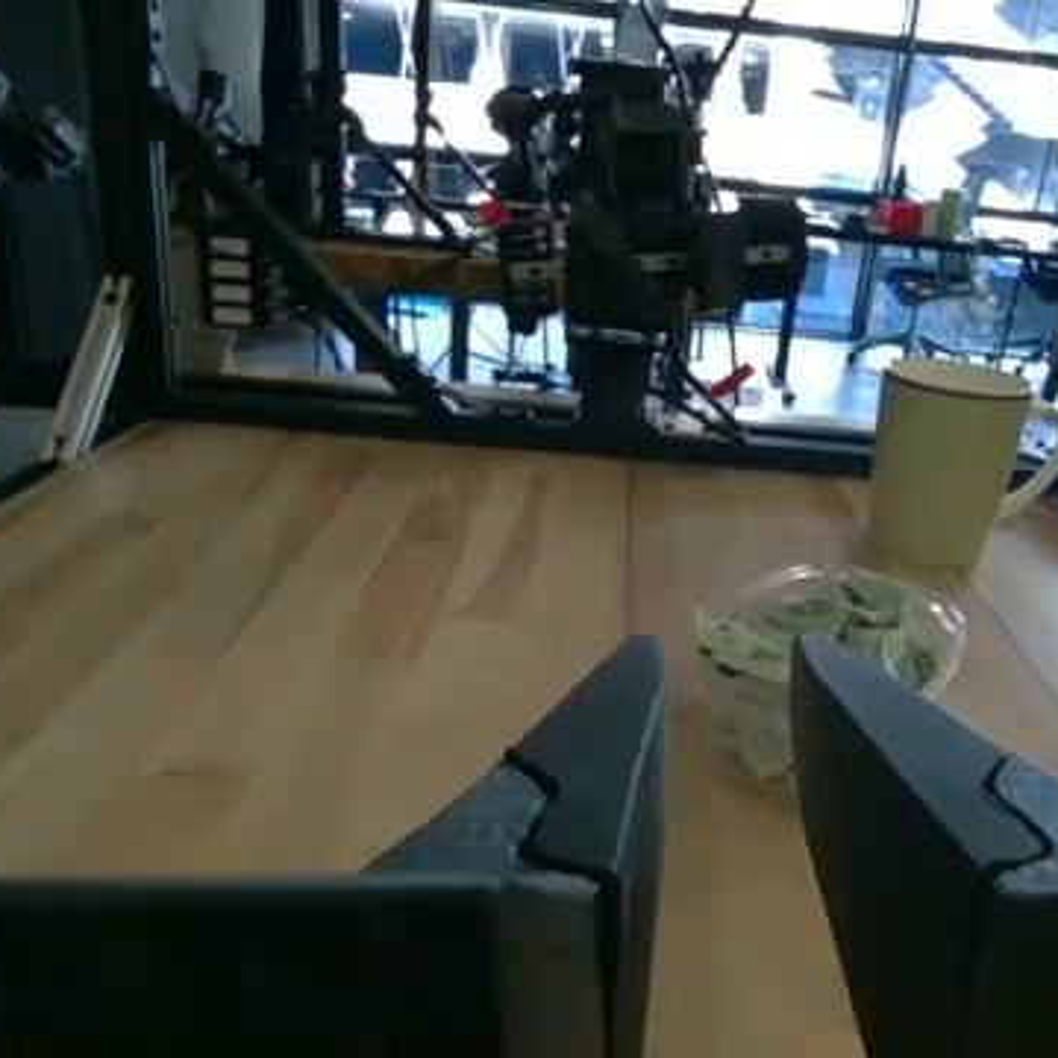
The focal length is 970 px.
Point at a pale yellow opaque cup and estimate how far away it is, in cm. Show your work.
Location: (953, 407)
Edges: (958, 564), (983, 369)
Size in pixels = √((983 − 958)² + (564 − 369)²) = 197 px
Actual size ≈ 12.4 cm
Distance from the camera = focal length × actual size ÷ size in pixels = 970 × 12.4 ÷ 197 = 61.1 cm
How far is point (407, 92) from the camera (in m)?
4.156
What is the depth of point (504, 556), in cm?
56.3
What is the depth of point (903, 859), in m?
0.075
